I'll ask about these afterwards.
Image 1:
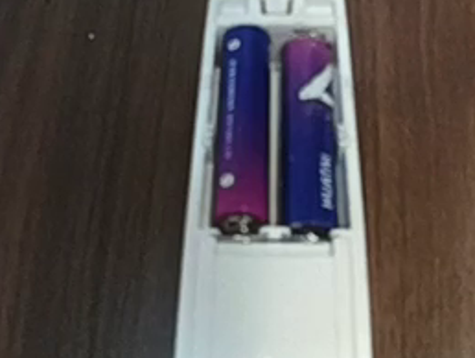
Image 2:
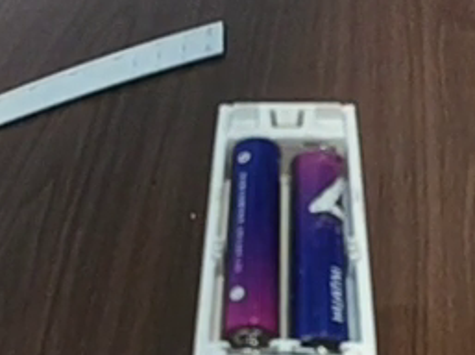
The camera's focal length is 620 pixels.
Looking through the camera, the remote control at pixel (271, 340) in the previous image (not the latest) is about 3.5 in away.
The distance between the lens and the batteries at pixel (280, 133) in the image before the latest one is 4.4 in.
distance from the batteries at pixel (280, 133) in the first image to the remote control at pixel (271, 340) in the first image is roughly 1.6 in
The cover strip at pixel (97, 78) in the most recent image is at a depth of 12.7 in.
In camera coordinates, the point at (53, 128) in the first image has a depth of 6.7 in.
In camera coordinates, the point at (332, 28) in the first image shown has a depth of 4.8 in.
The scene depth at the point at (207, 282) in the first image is 3.7 in.
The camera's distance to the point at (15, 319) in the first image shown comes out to 5.6 in.
